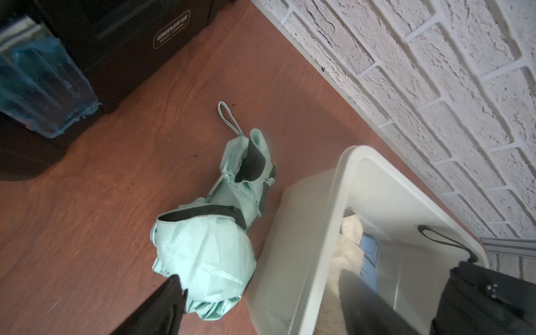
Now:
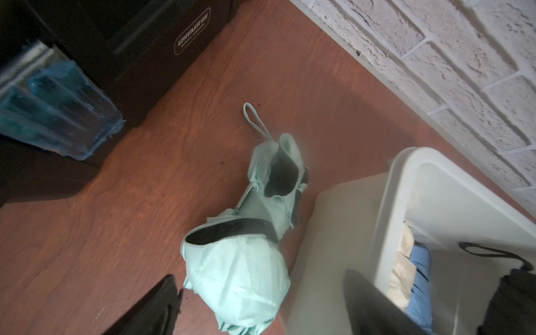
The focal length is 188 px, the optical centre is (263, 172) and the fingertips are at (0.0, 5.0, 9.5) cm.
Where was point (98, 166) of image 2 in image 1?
[64, 150]
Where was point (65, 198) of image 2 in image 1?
[23, 181]
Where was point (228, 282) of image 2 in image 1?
[198, 259]
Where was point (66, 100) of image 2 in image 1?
[46, 74]
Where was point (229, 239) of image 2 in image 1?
[200, 217]
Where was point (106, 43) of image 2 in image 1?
[90, 27]
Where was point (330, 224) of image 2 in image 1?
[292, 213]
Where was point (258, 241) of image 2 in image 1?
[227, 222]
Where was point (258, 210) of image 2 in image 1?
[228, 199]
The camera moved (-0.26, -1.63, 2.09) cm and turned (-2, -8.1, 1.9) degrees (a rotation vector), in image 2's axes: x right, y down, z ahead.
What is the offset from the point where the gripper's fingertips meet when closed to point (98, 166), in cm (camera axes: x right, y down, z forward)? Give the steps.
In image 1: (64, 150)
Lens distortion: small
Corrected for the turn = (64, 150) rotated by (2, 8.1, -1.9) degrees = (112, 152)
Disparity in x = 112 - 98 = 14 px
Pixels from centre = 112 - 263 = -151 px
Depth = (focal length * move right - pixels from centre * move ahead) / disparity = (188 * (-0.26) - (-151) * 2.09) / 14 = (-48.88 - (-315.59)) / 14 = 266.71 / 14 = 19.1 cm
Right of the camera = (x - centre x) * depth / focal length = (98 - 263) * 19.1 / 188 = -16.8 cm
Down from the camera = (y - centre y) * depth / focal length = (166 - 172) * 19.1 / 188 = -0.6 cm
Offset = (right, down, depth) - fingertips = (-16.8, -0.6, 19.1) - (0.0, 5.0, 9.5) = (-16.8, -5.6, 9.6) cm
Between the fingers? no
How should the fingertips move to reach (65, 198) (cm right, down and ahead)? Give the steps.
In image 1: (23, 181)
Lens distortion: small
Corrected for the turn = (23, 181) rotated by (2, 8.1, -1.9) degrees = (83, 180)
Disparity in x = 83 - 65 = 18 px
Pixels from centre = 83 - 263 = -180 px
Depth = (focal length * move right - pixels from centre * move ahead) / disparity = (188 * (-0.26) - (-180) * 2.09) / 18 = (-48.88 - (-376.2)) / 18 = 327.32 / 18 = 18.2 cm
Right of the camera: about -19.2 cm
Down from the camera: about 2.3 cm
Offset = (right, down, depth) - fingertips = (-19.2, 2.3, 18.2) - (0.0, 5.0, 9.5) = (-19.2, -2.7, 8.7) cm
Between the fingers? no
